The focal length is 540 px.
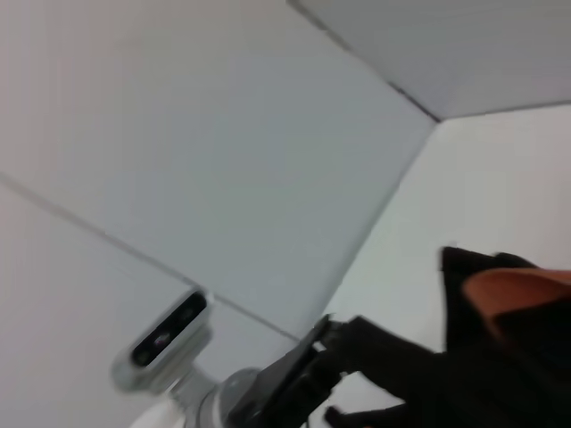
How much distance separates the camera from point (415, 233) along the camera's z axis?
71.6cm

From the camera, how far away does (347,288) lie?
79.1cm

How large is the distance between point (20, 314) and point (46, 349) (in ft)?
0.18

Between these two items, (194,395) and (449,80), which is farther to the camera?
(449,80)

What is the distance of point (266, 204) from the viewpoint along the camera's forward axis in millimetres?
781

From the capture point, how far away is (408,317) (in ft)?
2.07

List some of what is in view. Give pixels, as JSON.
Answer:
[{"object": "orange handle", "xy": [522, 287]}]

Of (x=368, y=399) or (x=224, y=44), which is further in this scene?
(x=224, y=44)

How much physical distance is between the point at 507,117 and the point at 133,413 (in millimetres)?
635

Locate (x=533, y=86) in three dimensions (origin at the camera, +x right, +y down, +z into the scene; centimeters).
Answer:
(27.1, -14.5, 61.0)

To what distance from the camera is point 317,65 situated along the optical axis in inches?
30.65

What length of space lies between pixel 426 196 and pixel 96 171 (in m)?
0.44

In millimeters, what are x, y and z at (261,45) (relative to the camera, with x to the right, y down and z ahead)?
(-41, -236, 751)

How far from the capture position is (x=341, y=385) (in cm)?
67.2

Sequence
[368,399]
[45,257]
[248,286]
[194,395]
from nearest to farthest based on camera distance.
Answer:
1. [194,395]
2. [368,399]
3. [45,257]
4. [248,286]

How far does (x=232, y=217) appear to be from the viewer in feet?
2.52

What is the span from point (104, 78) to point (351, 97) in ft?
1.13

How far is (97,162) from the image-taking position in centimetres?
70.3
